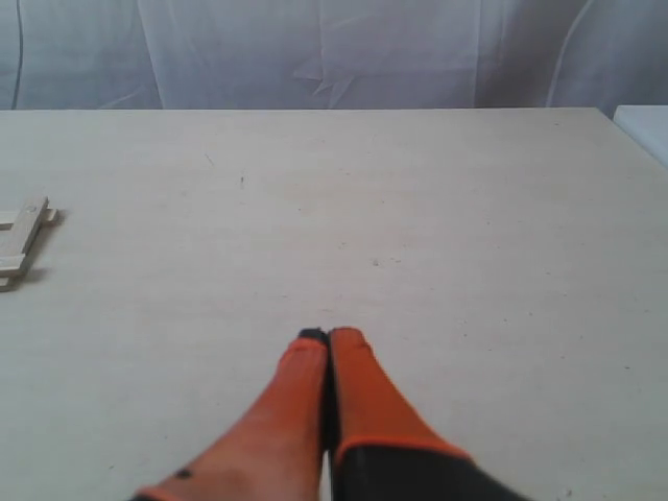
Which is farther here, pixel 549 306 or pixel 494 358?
pixel 549 306

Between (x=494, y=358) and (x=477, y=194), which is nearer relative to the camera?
(x=494, y=358)

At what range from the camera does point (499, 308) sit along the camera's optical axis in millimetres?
375

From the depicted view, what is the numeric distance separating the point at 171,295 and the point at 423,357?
18.9 centimetres

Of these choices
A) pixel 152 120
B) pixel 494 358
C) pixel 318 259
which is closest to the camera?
pixel 494 358

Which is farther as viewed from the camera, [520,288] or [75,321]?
[520,288]

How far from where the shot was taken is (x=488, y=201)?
1.604ft

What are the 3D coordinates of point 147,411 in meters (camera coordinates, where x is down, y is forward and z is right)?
(0.109, 0.307, -0.109)

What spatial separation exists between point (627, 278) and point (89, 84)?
29.00 inches

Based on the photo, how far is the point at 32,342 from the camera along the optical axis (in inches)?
13.74

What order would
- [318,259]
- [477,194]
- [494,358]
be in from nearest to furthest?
[494,358] → [318,259] → [477,194]

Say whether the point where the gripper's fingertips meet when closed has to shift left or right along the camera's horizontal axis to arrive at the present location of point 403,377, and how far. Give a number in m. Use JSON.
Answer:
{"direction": "right", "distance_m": 0.045}

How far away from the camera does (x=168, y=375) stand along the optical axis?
0.328 meters

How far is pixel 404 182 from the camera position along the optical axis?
51.8 centimetres

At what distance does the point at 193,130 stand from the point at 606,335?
18.66 inches

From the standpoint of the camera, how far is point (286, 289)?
0.391 meters

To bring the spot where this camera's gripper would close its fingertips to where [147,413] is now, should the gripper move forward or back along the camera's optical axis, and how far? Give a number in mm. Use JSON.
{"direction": "forward", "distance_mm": 186}

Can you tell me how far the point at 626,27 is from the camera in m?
0.702

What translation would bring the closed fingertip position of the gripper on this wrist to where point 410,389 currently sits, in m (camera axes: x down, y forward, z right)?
(0.068, 0.200, 0.049)

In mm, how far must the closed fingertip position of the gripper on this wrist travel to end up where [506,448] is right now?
215

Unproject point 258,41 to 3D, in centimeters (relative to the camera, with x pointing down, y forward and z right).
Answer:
(-26.1, 72.1, -10.4)

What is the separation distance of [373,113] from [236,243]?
0.300 meters

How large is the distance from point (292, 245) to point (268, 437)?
0.363 m

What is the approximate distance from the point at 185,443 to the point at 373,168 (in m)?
0.333

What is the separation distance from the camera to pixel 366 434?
0.245 feet

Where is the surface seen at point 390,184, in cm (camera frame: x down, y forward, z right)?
(-4.4, 51.5, 5.8)

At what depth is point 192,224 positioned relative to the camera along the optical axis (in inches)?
18.06
